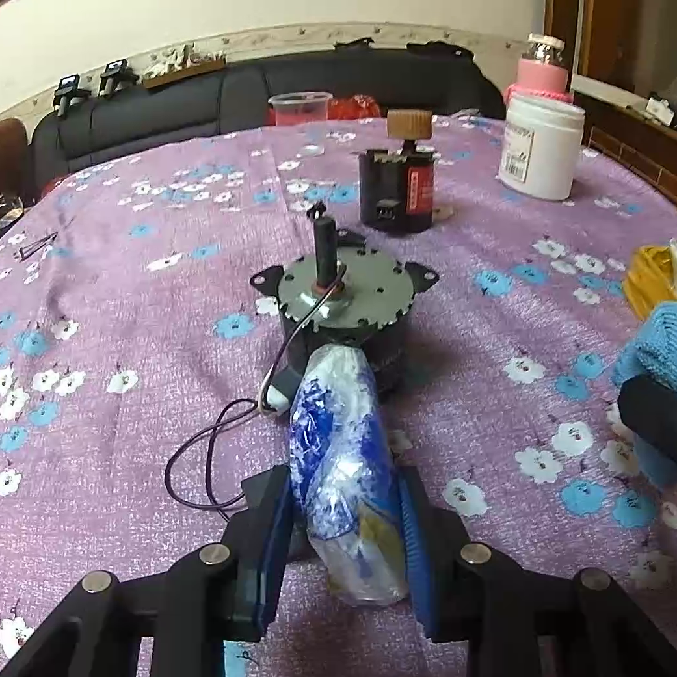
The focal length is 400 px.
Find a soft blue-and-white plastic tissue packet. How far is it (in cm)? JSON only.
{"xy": [341, 456], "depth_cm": 10.3}
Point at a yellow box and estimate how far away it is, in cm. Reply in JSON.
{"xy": [646, 274], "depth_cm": 21.3}
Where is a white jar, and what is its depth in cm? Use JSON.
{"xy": [542, 150], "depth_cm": 32.1}
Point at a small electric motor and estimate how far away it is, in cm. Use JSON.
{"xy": [347, 306], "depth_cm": 15.3}
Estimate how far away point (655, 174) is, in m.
0.75
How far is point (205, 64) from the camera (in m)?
1.03
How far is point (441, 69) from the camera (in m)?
1.16
